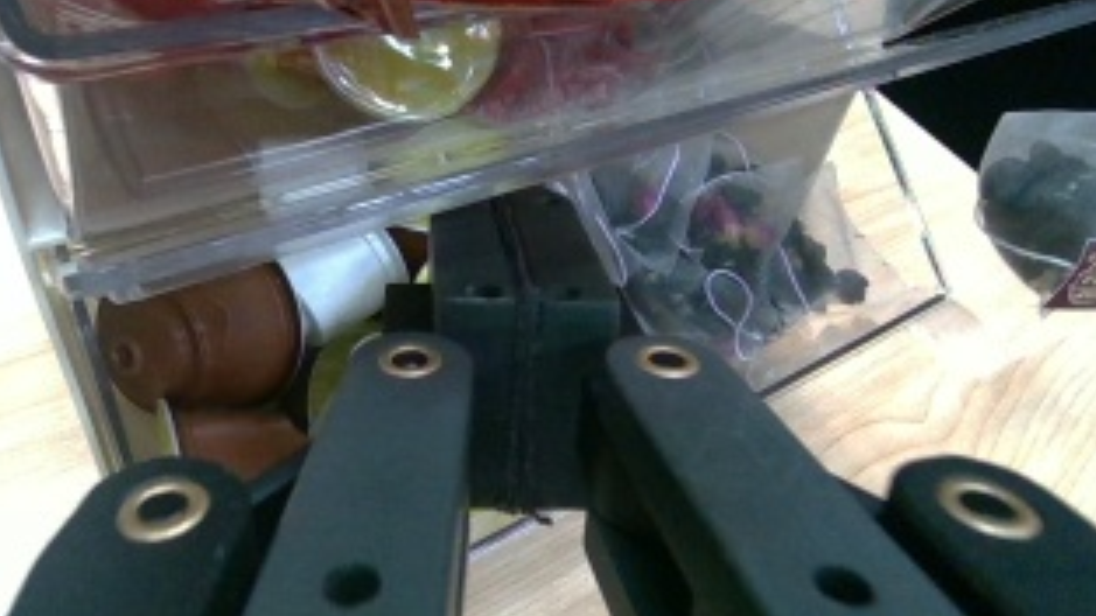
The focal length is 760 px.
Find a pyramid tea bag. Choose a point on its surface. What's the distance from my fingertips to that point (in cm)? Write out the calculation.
Where the fingertips would meet: pixel (512, 269), depth ≈ 11.2 cm
Pyramid tea bag: pixel (1062, 194), depth ≈ 17.9 cm
Forward = object depth - fingertip depth = 17.9 - 11.2 = 6.7 cm
Right of the fingertips ≈ 13.7 cm
Down from the fingertips ≈ -1.7 cm
Straight-line distance = √(forward² + right² + down²) = √(6.7² + 13.7² + (-1.7)²) = 15.3 cm
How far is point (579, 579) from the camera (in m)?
0.250
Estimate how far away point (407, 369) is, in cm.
7.9
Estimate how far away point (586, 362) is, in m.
0.090
